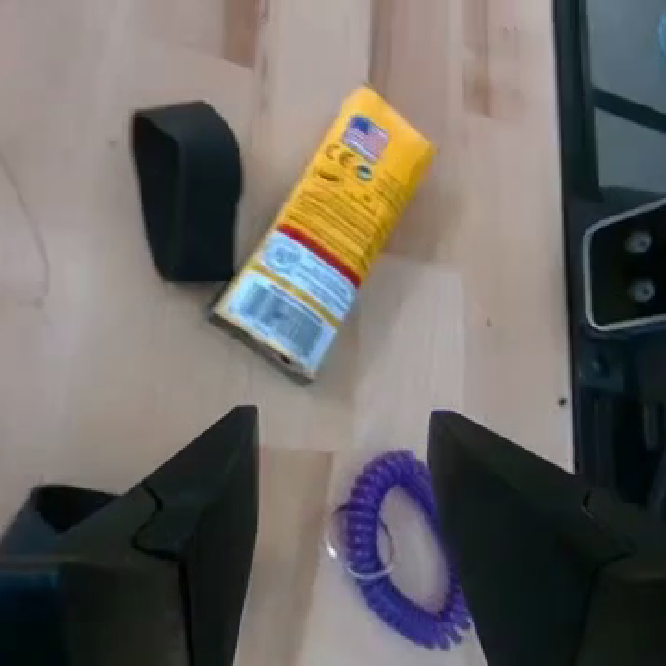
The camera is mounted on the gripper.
> Are the gripper and the purple coil at (394, 567) aligned to within 3.7 cm? Return a boolean.
False
> Depth reading at the purple coil at (394, 567)? Give it in cm. Number only.
18.8
